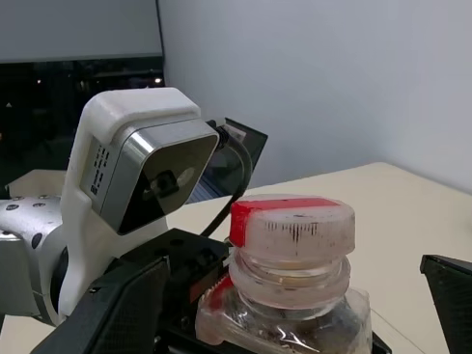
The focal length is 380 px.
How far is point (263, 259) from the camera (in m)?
0.114
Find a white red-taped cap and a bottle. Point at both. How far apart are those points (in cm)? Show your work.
White red-taped cap: at (274, 227), depth ≈ 10.9 cm
Bottle: at (285, 304), depth ≈ 11.5 cm
Gap in the image plane ≈ 2.4 cm
Depth gap = 11.5 − 10.9 = 0.6 cm
Straight-line distance = √(gap in the image plane² + depth gap²) = √(2.4² + 0.6²) = 2.5 cm
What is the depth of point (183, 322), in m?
0.137
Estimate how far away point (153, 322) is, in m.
0.091
